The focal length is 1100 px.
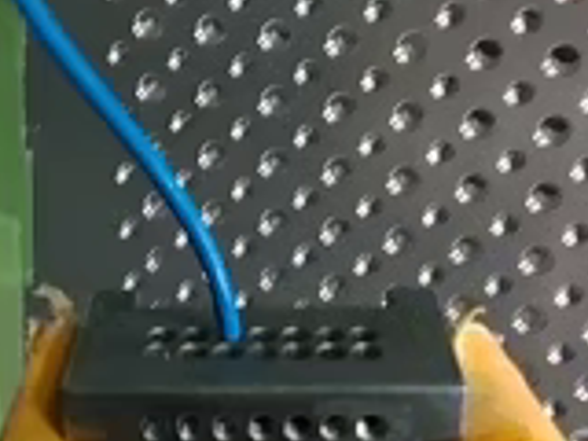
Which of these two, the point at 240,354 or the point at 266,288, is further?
the point at 266,288

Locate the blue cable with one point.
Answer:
[67,53]

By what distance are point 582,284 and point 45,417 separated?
23.7 cm

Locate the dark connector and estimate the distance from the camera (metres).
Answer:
(262, 384), 0.111 metres

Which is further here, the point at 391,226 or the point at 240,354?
the point at 391,226

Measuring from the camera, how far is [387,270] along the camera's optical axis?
34.2cm

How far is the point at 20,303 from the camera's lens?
0.39 meters

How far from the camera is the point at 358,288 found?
348mm

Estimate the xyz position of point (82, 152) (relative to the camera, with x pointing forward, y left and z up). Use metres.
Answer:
(0.356, 0.069, 0.022)

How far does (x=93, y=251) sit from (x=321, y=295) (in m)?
0.08

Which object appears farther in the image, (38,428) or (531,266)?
(531,266)

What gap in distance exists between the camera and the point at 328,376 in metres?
0.11

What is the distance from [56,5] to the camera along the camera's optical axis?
1.102 feet

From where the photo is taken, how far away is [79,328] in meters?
0.12

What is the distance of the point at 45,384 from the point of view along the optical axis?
0.12 meters

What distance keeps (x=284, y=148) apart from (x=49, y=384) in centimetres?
22.0

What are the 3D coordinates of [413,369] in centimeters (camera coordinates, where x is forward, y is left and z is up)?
(11.5, -1.2, -1.5)

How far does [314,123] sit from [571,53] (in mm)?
75

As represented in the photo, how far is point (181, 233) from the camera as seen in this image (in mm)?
360
